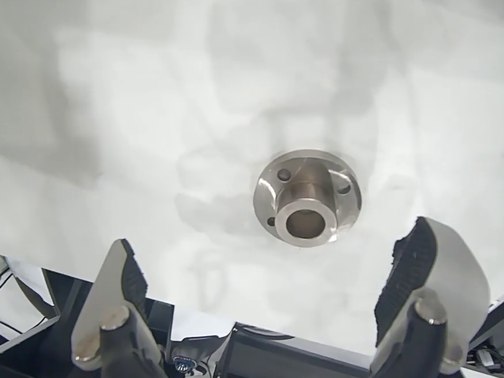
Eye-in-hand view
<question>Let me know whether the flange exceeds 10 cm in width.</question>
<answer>Nope</answer>
